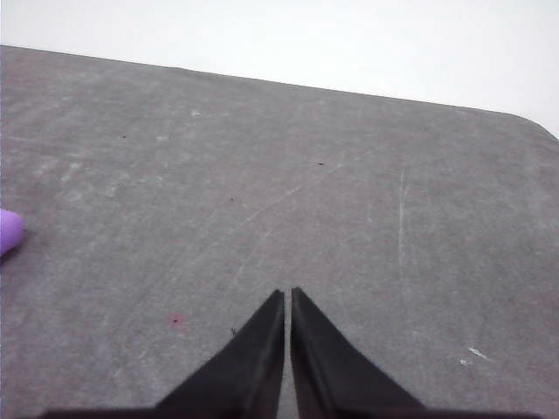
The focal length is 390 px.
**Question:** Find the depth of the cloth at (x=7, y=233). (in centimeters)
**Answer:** 26.8 centimetres

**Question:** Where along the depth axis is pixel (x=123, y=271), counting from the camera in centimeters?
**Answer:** 27.9 centimetres

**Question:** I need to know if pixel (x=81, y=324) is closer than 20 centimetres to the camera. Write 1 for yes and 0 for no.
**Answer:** 0

